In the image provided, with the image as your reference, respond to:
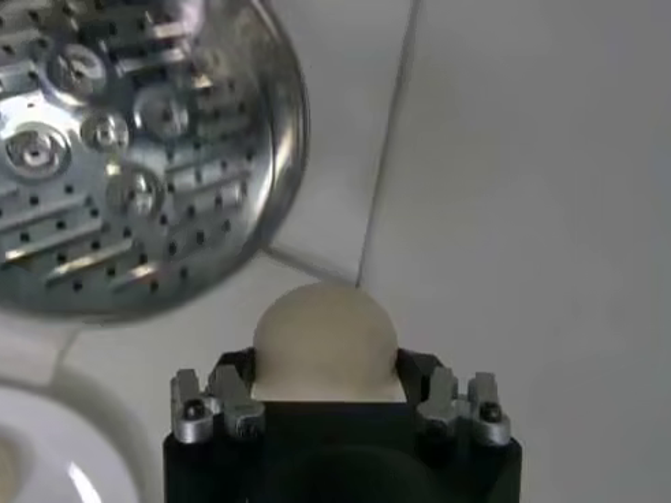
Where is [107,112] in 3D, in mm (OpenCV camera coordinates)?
(-179, -109, 344)

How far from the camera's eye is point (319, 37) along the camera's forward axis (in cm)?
65.8

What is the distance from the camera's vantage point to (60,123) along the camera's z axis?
0.328m

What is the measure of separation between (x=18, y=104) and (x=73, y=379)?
26.6cm

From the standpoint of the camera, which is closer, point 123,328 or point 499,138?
point 123,328

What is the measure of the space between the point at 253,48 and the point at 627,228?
0.782 m

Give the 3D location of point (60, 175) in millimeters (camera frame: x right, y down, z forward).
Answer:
(-206, -57, 325)

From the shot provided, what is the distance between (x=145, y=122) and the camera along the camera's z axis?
1.168ft

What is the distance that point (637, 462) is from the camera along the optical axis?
78.7 centimetres

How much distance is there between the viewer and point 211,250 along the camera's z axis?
368mm

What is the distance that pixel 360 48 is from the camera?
690 mm

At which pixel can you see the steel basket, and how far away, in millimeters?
(67, 138), 329 millimeters

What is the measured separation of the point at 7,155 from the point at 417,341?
50.6cm

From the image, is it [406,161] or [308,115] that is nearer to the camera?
[308,115]

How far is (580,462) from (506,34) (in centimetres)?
66.8

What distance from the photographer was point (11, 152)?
0.312 metres

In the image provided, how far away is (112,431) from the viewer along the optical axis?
0.443m
